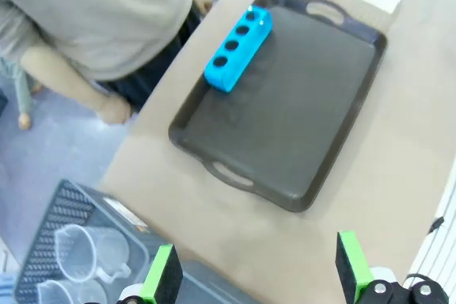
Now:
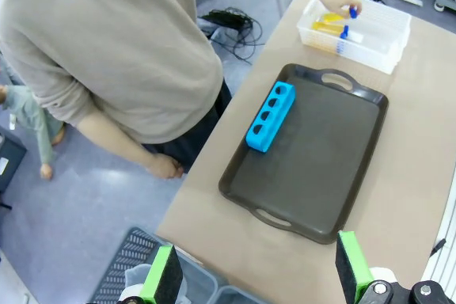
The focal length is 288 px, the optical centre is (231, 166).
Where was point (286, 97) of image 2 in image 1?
[259, 26]
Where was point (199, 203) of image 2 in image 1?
[147, 152]
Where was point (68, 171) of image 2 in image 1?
[46, 119]
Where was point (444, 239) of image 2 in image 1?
[442, 217]
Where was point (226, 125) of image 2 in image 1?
[186, 60]
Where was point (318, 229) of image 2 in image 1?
[287, 192]
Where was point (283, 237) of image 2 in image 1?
[243, 199]
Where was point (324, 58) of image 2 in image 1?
out of view
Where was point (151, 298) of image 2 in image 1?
on the gripper
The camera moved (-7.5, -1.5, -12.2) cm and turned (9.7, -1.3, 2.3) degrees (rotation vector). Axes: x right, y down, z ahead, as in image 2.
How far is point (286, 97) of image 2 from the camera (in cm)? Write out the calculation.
In image 1: (259, 26)
Lens distortion: too large to triangulate
Depth by eye ≈ 65.1 cm
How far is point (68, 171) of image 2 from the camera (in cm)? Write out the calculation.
In image 1: (46, 119)
Lens distortion: too large to triangulate
Depth by eye ≈ 200.6 cm
